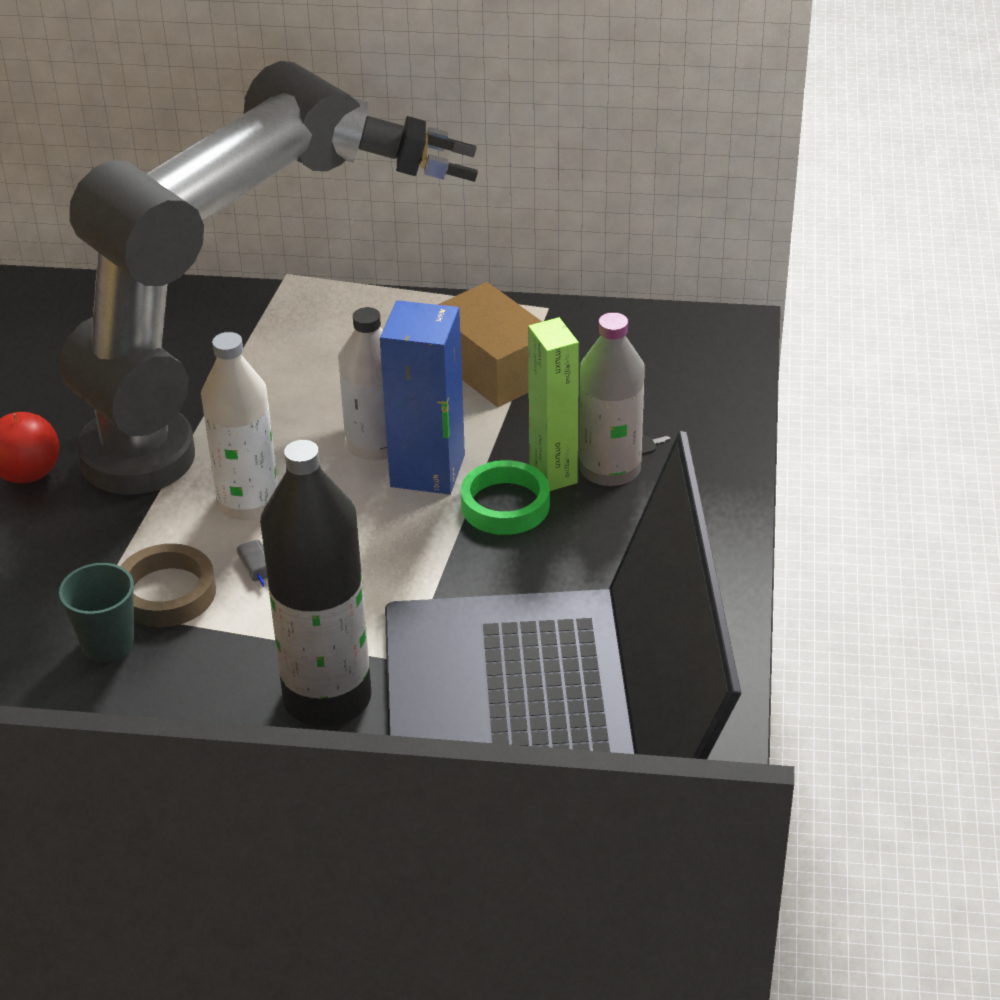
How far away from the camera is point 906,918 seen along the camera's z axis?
262.5cm

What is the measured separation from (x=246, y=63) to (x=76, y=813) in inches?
42.41

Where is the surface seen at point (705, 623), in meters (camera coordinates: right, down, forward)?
(0.182, 0.109, 1.787)

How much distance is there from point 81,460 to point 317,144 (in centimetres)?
46.0

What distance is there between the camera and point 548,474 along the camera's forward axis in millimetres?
2209

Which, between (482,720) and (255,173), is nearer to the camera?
(482,720)

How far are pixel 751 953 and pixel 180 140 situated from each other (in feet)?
4.32

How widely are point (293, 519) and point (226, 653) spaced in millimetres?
288

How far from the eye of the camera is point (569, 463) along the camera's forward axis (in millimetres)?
2211

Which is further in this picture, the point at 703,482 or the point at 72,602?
the point at 703,482

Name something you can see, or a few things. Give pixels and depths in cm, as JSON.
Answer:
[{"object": "cup", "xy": [100, 609], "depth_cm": 205.9}]

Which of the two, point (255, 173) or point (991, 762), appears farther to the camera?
point (991, 762)

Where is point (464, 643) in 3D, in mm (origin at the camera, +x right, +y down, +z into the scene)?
(-36, 144, 2031)

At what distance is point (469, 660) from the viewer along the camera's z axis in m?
2.01

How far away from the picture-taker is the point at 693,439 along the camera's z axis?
2.29 meters

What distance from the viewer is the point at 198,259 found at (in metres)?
2.68

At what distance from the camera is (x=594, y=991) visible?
1856 mm

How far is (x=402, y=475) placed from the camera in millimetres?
2220
